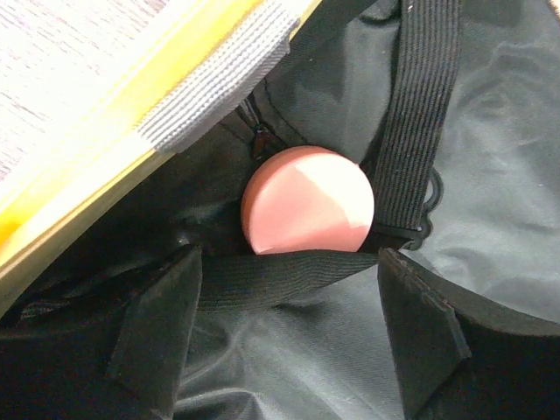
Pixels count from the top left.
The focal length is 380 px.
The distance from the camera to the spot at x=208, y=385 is 17.4 cm.
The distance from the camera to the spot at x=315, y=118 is 16.0 cm.
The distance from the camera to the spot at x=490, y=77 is 16.1 cm.
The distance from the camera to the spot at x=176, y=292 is 11.9 cm.
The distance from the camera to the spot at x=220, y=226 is 16.3 cm.
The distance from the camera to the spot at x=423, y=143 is 15.5 cm.
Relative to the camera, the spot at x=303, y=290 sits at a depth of 15.5 cm.
